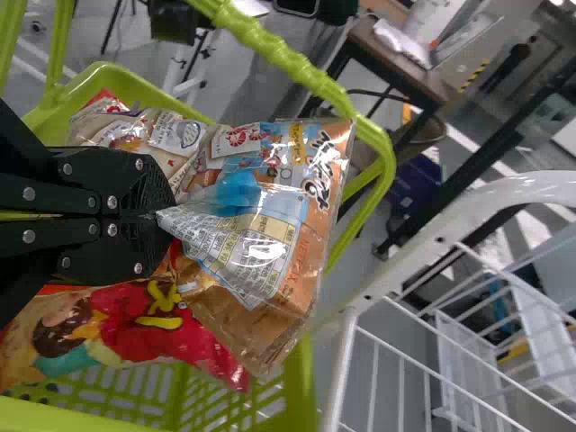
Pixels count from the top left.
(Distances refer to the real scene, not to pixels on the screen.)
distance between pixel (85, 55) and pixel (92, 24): 0.37 meters
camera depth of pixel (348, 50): 1.01 meters
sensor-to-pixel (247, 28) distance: 0.21 meters
